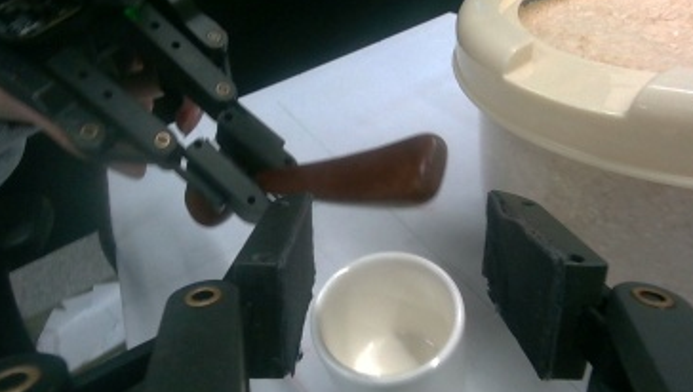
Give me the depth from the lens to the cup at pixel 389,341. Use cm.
Looks like 22.1 cm.
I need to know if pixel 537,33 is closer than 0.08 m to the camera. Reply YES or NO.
NO.
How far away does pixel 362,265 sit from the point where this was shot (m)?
Maybe 0.190 m.
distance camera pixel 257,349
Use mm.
76 mm from the camera.
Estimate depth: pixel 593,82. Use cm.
Roughly 12.2 cm.
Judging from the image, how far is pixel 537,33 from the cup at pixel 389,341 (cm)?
Somewhere around 16.7 cm.
